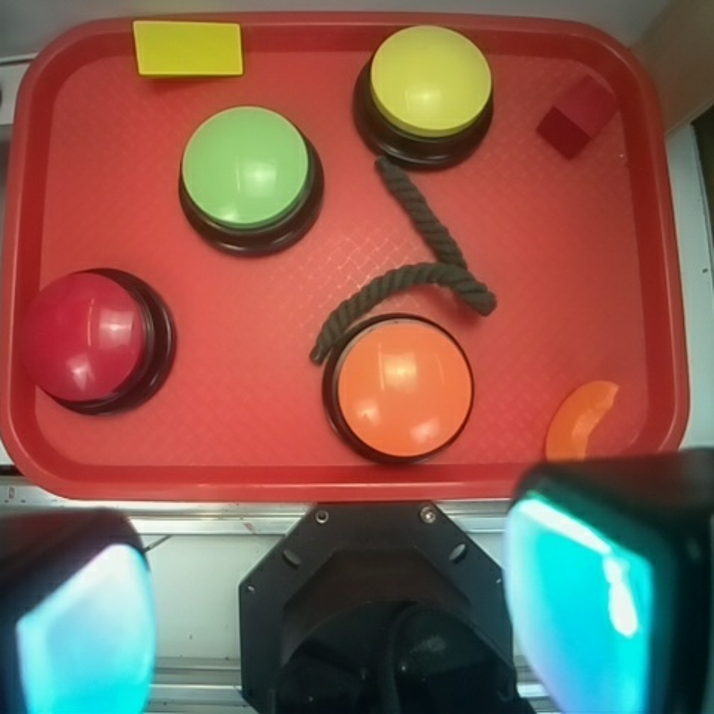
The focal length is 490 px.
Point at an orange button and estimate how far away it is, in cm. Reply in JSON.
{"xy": [399, 386], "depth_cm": 25.7}
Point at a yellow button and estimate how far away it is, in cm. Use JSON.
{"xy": [430, 84], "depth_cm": 27.3}
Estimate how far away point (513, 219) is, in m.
0.304
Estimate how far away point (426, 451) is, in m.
0.259
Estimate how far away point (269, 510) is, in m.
0.289
